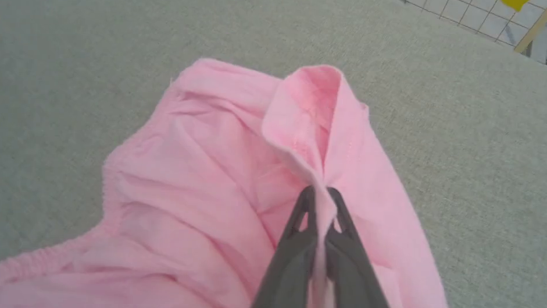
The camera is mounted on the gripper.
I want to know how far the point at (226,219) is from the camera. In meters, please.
0.145 meters
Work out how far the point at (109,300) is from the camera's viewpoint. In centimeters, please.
13.4 centimeters
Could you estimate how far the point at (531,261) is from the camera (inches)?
5.5 inches
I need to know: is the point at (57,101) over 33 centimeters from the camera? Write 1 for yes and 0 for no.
0
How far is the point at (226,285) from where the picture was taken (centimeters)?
13.2 centimeters
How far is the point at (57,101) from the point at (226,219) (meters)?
0.166 meters
